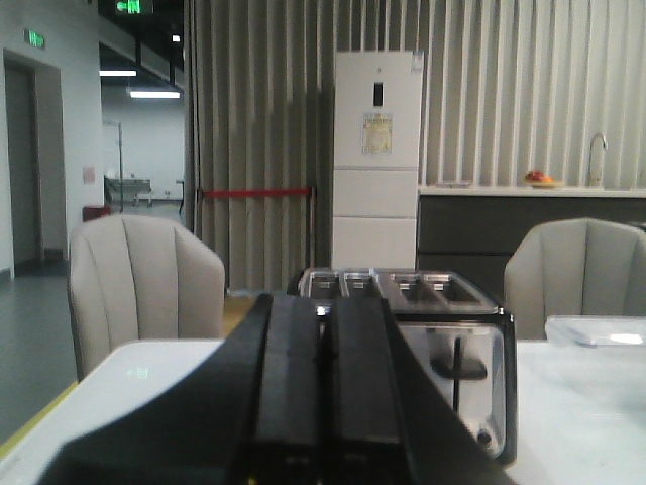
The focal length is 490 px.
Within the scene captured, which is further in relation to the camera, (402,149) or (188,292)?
(402,149)

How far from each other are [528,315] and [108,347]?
135.9 cm

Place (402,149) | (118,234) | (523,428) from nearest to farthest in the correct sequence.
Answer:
(523,428) < (118,234) < (402,149)

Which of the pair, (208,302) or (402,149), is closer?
(208,302)

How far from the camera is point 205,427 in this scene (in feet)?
0.22

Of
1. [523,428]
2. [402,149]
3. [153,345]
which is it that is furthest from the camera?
[402,149]

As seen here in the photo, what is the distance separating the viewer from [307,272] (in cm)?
71.5

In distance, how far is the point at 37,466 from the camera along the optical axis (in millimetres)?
522

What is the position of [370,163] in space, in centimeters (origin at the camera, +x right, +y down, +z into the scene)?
(35.0, -42.2, 367.3)

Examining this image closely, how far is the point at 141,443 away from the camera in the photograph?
65 mm

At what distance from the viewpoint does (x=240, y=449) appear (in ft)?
0.21

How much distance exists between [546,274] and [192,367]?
137.7cm

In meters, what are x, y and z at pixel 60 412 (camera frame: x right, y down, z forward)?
(-0.337, 0.246, 0.637)

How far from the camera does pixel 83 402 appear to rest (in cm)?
66.9

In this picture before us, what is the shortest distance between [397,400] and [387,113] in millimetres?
3662

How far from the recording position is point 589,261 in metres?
1.73

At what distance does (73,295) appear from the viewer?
138.9cm

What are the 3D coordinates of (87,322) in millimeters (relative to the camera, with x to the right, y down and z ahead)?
(-672, 291, 1416)

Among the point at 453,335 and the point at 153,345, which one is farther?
the point at 153,345

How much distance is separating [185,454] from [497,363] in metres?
0.51

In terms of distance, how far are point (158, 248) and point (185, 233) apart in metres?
0.11

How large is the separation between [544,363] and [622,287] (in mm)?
1005

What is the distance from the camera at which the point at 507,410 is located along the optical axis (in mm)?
522
